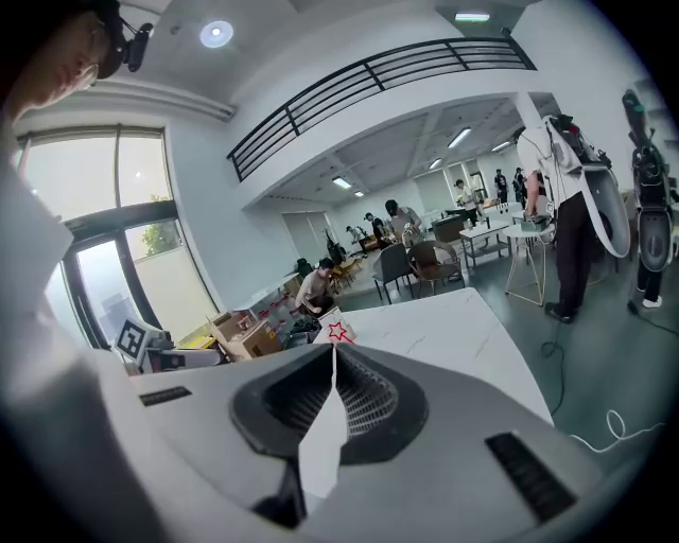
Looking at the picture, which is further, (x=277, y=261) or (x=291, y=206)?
(x=291, y=206)

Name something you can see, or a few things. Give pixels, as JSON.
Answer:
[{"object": "star", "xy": [341, 331]}]

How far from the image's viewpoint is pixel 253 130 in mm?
2304

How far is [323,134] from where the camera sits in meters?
1.965

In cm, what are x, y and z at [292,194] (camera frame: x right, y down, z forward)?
(-126.0, -200.4, 407.9)

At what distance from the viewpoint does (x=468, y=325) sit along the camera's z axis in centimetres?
41.2

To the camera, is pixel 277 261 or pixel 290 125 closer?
pixel 290 125

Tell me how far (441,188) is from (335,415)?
6.078 m

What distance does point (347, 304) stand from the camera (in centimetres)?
310.7

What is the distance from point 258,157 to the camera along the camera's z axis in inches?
100.16

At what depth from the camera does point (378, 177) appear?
4.749 meters

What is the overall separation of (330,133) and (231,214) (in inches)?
87.73

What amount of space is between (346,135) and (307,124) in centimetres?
86.7

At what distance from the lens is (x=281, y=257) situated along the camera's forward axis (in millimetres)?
3574

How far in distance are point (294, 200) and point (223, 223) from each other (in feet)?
8.313

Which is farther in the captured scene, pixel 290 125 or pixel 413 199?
pixel 413 199

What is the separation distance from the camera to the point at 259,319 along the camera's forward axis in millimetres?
2087

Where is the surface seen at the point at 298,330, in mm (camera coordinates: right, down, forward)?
(-593, 940, 2269)
